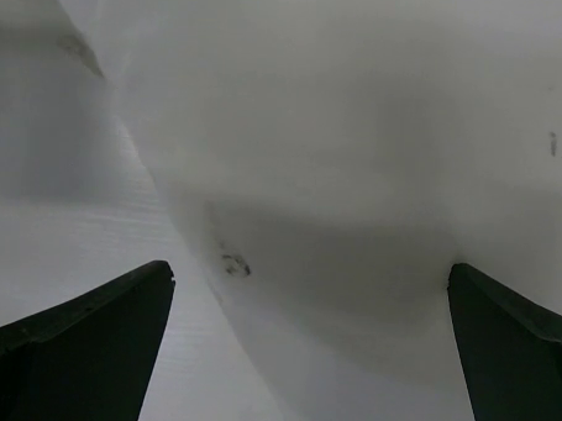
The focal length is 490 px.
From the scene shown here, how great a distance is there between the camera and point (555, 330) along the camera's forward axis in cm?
8.7

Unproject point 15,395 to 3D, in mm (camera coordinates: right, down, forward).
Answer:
(-42, 29, 80)

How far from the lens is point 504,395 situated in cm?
9.9

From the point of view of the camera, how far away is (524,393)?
9.0 centimetres

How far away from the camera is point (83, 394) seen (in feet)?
0.332

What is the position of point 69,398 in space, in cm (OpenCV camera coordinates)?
(-4.0, 3.6, 9.6)

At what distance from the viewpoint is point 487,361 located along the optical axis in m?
0.112

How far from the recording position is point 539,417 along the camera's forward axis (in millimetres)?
83

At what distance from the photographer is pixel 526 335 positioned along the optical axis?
8.8 centimetres

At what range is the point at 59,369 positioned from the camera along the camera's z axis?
9.3 cm

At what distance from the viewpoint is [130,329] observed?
12.4 centimetres
